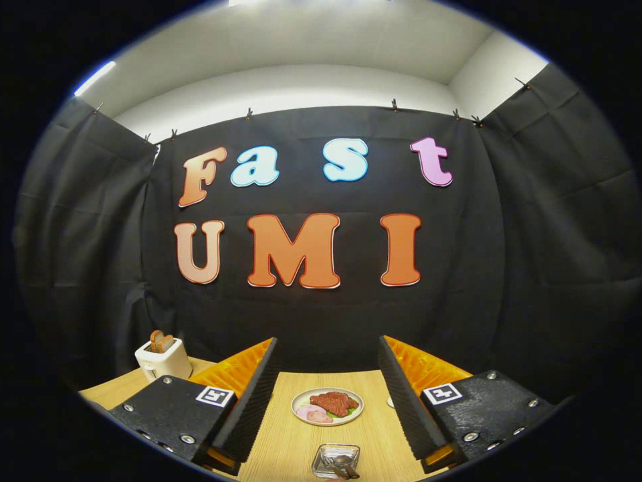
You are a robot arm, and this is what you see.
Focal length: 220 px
Between the white toaster at [164, 359] and the spot at pixel [344, 299], the nearer to the camera turns out to be the white toaster at [164, 359].
The range from the camera to the round plate at [301, 400] is 491 millimeters.
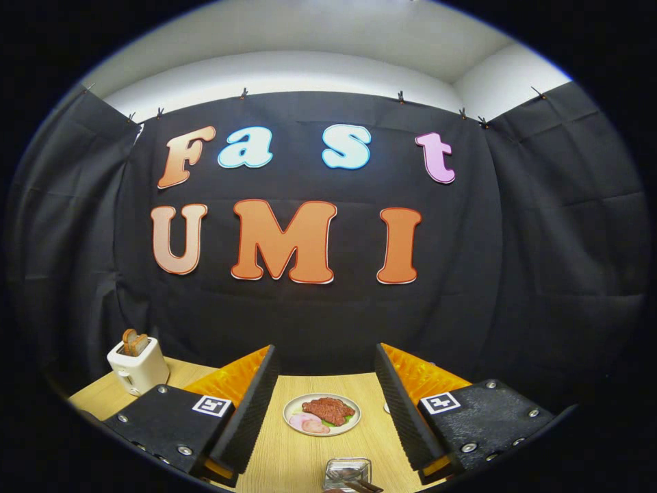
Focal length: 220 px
The range from the camera to the spot at pixel [330, 261] is 808 millimeters.
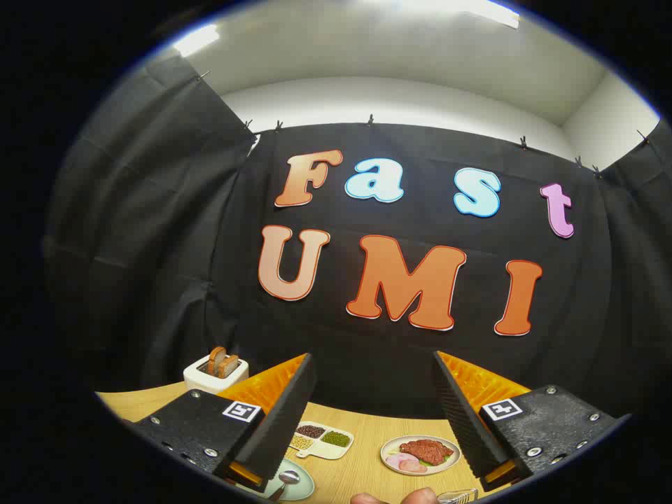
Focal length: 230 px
The range from the camera to the white toaster at [215, 375] is 449 millimeters.
